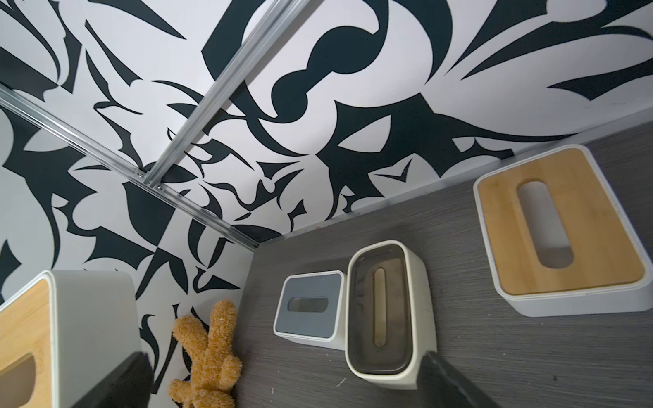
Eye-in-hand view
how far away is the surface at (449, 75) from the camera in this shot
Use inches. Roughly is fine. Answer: Somewhere near 17 inches.
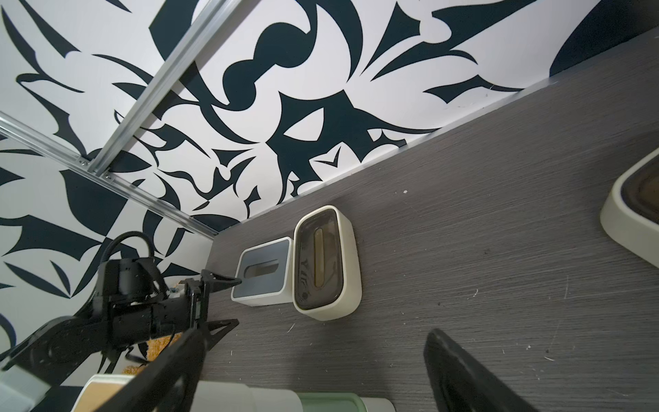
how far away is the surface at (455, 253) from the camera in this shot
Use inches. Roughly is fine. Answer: Somewhere near 14 inches.
